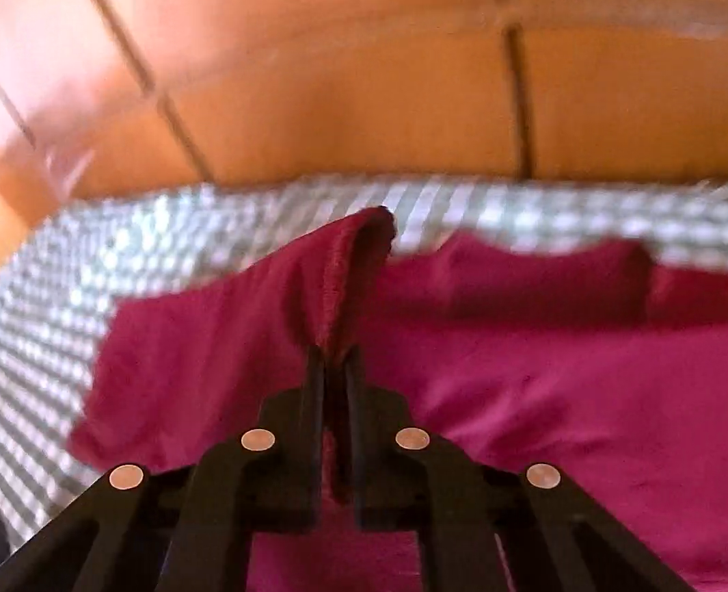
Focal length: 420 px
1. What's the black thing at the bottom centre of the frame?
It's the robot's two-fingered gripper, with round copper-coloured pivots.
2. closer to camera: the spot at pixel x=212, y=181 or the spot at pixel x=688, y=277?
The spot at pixel x=688, y=277
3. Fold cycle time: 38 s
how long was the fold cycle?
38 s
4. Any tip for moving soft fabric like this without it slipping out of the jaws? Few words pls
Pinch a fold firmly, lift slowly
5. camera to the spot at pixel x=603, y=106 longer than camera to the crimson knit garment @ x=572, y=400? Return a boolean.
True
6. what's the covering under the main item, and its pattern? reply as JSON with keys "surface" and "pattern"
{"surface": "cloth", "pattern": "checkered"}
